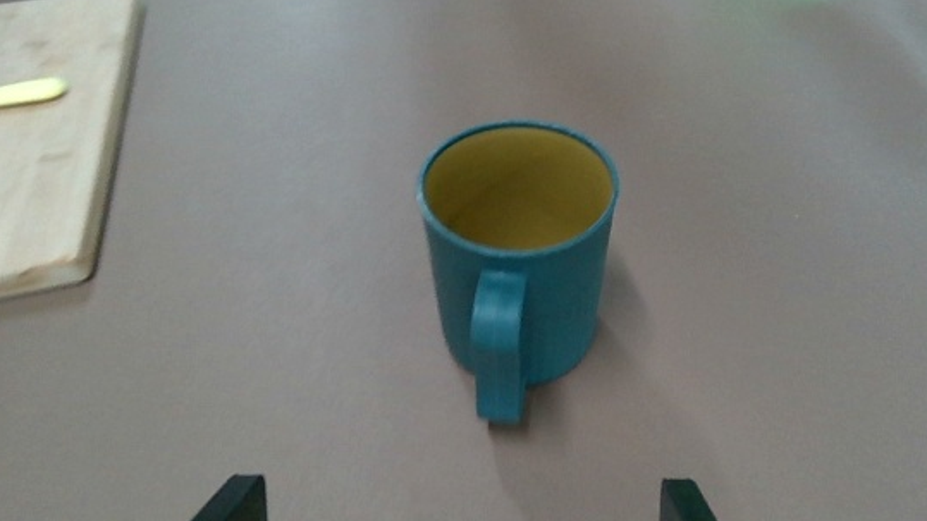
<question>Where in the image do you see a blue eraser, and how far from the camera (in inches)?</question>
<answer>Not in this picture.</answer>
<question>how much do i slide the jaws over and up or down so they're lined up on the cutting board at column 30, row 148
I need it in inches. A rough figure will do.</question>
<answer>Left by 11 in, then up by 4 in.</answer>
